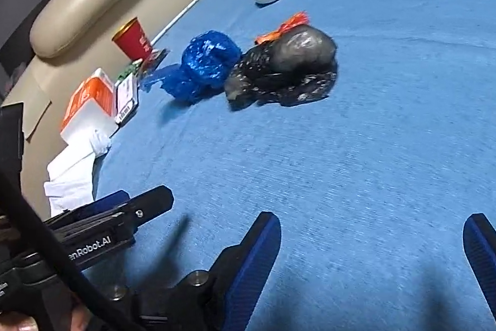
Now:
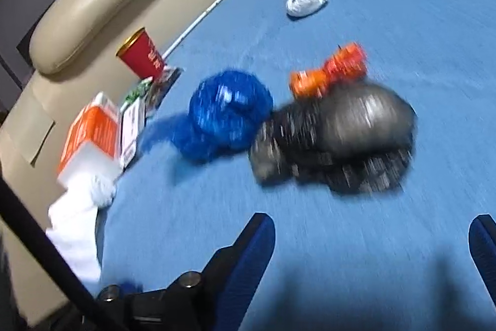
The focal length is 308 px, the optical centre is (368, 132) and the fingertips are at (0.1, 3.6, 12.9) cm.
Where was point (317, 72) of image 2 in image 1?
[274, 32]
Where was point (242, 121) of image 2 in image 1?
[220, 66]
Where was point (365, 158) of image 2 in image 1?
[303, 76]
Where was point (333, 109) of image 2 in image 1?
[281, 41]
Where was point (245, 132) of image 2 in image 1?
[222, 74]
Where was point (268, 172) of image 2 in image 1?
[237, 95]
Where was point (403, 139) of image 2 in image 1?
[327, 59]
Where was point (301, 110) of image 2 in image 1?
[260, 48]
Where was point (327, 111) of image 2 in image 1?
[277, 43]
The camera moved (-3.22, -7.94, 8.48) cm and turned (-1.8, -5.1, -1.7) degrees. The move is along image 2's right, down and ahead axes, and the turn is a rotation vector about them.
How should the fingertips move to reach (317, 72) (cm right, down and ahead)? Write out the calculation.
Match in image 1: (274, 32)
Lens distortion: too large to triangulate
Depth ~ 25.5 cm
Right of the camera ~ -4.3 cm
Down from the camera ~ -5.1 cm
Offset = (right, down, depth) - fingertips = (-4.3, -5.1, 25.5) - (0.1, 3.6, 12.9) = (-4.4, -8.7, 12.6) cm
Between the fingers? no
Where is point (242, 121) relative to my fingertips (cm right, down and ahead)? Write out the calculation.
Match in image 1: (220, 66)
Lens distortion: too large to triangulate
Depth ~ 23.1 cm
Right of the camera ~ -10.1 cm
Down from the camera ~ -0.9 cm
Offset = (right, down, depth) - fingertips = (-10.1, -0.9, 23.1) - (0.1, 3.6, 12.9) = (-10.2, -4.5, 10.2) cm
Between the fingers? no
